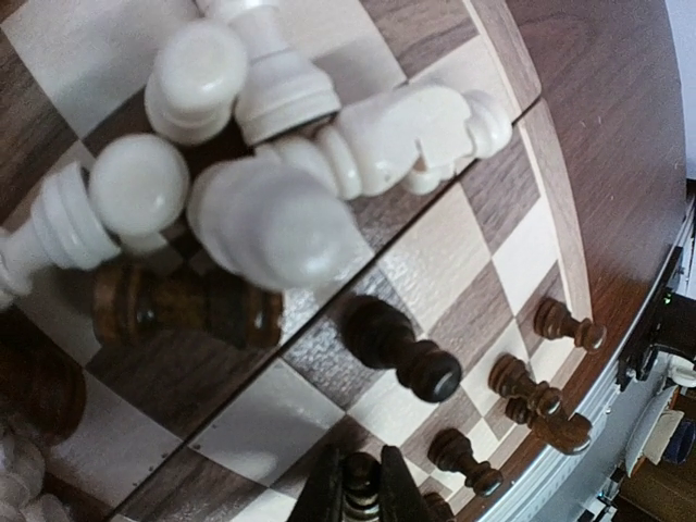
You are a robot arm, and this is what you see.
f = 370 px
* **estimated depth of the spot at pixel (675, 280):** 350 millimetres
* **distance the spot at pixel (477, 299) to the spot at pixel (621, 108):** 199 millimetres
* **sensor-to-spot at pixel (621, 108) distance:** 185 millimetres
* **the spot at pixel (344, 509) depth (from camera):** 86 millimetres
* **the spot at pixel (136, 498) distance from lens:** 67 millimetres
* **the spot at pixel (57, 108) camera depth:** 44 millimetres
